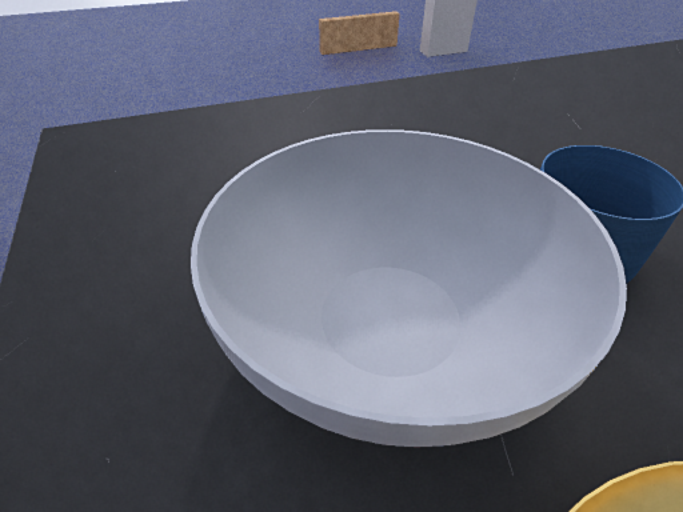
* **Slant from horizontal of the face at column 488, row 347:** 26°
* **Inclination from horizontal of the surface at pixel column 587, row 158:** 90°
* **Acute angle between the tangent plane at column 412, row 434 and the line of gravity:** 4°
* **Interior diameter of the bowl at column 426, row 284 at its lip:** 21.6 cm
